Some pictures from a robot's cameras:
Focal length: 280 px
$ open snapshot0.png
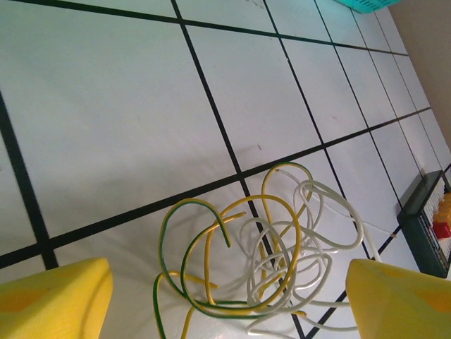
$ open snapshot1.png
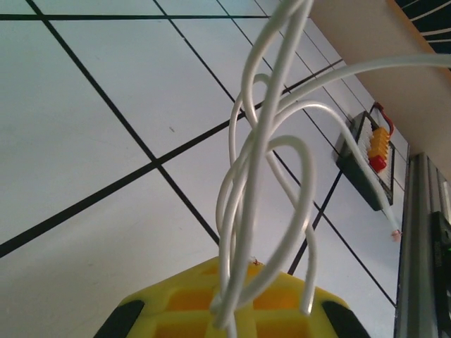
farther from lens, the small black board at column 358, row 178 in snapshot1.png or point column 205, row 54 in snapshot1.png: the small black board at column 358, row 178 in snapshot1.png
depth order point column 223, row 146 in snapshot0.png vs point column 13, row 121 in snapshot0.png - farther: point column 223, row 146 in snapshot0.png
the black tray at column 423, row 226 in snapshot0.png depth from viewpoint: 26.2 cm
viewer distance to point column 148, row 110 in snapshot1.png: 16.4 cm
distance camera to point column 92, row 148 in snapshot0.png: 11.5 cm
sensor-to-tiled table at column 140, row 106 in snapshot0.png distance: 13.4 cm
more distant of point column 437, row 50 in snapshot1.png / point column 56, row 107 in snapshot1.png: point column 437, row 50 in snapshot1.png
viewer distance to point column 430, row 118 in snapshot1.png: 53.6 cm
